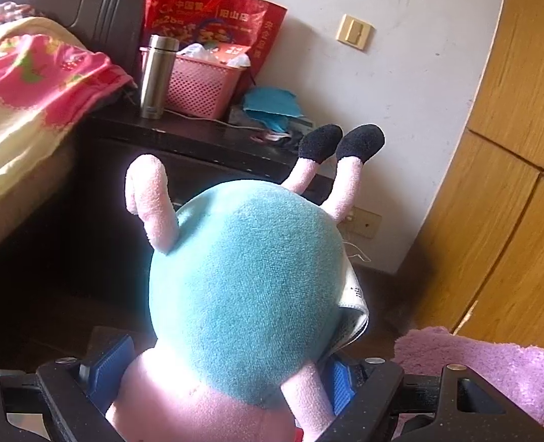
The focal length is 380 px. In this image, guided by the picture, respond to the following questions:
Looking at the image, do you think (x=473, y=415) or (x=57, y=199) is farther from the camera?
(x=57, y=199)

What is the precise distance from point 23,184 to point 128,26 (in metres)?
0.54

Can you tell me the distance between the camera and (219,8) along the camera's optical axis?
2.927ft

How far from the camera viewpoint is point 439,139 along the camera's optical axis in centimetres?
112.7

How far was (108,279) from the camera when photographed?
2.782 ft

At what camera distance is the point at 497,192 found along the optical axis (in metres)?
0.87

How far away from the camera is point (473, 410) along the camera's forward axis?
74 millimetres

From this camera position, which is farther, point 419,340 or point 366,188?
point 366,188

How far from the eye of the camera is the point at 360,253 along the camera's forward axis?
1.30 meters

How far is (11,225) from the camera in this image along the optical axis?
0.52 metres

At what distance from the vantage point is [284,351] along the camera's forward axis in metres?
0.10

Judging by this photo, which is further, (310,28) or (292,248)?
(310,28)

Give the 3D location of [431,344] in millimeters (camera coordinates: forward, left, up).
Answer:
(181, -86, -63)

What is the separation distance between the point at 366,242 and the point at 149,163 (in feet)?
4.08

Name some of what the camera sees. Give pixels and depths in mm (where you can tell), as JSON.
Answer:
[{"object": "towel", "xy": [492, 374]}, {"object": "plush", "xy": [249, 298], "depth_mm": 96}]

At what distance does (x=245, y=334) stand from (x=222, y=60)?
33.95 inches

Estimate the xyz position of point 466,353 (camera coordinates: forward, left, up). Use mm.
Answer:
(166, -101, -64)

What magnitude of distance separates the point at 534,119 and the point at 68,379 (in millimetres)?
1030
